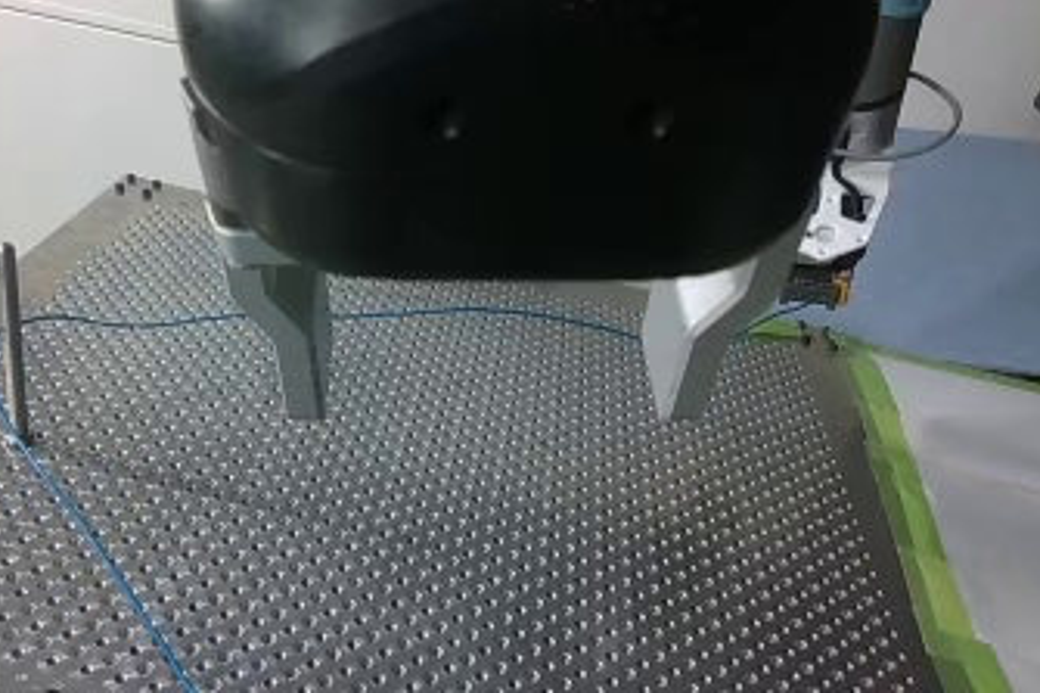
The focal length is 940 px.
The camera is 0.456 m above the table.
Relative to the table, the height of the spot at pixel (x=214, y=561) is 0.000 m.
